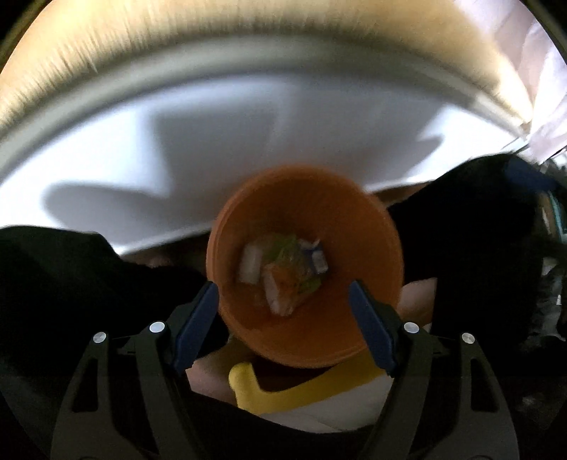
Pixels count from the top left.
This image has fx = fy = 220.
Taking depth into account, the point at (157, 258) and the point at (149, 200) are 19.4 cm apart.
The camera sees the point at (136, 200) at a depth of 20.5 cm.
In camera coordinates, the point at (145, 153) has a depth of 14.2 cm.
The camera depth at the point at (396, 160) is 33.9 cm.
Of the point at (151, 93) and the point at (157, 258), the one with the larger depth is the point at (157, 258).
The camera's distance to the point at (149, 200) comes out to 21.6 cm.
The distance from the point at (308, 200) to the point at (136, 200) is 24.1 cm.
